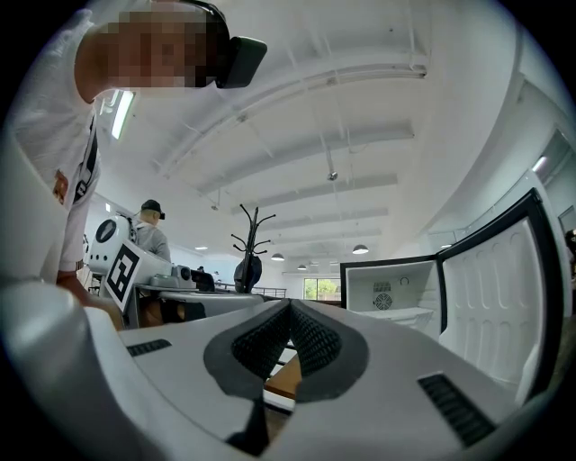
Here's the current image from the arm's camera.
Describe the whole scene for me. This is a wide fisheye view inside a large white room with beams and hanging lamps on the ceiling. Gripper jaws with dark textured pads fill the foreground, and a white compartment stands open on the right. People wearing gear on their heads are on the left, and a dark branching stand is further back.
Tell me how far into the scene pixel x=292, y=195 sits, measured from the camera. 4.46 metres.
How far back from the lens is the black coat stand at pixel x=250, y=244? 1.25 metres.
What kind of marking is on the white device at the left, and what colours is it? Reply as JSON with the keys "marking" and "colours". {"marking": "square blocky code-like marker", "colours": ["black", "white"]}
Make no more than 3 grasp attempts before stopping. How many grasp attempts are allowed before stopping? 3 attempts
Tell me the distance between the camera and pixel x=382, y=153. 2.68 metres.
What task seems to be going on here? People using hand-held grippers, perhaps recording demonstrations
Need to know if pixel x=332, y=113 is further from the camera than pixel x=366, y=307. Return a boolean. True
